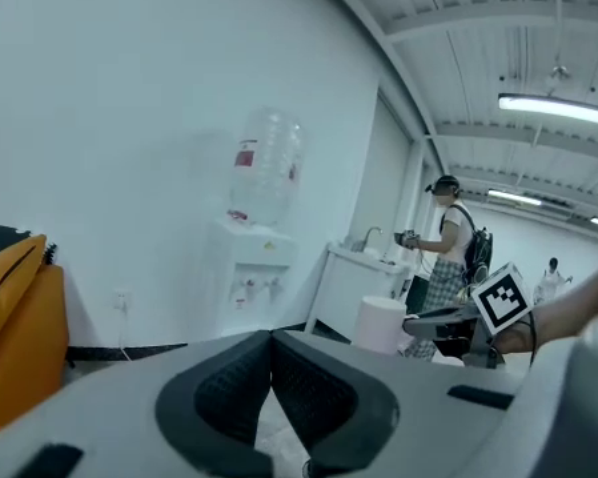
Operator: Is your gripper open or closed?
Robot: Your gripper is closed, with the tips of its two black fingers together.
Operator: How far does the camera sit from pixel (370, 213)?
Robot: Roughly 2297 mm.
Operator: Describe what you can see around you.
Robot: You are in a room with pale walls and a ribbed ceiling with long bright lights. A water dispenser with a large clear bottle stands against the wall, with something orange to its left and a sink with a tap to its right. On the right are a person with a headset and backpack, another gripper-like device with a marker cube, and a pale cylinder.
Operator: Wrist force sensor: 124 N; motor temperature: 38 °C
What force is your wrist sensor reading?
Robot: 124 N
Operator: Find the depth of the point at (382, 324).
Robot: Roughly 312 mm.
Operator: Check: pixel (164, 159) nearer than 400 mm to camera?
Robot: No.
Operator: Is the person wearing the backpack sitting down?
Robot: No, that person is standing.
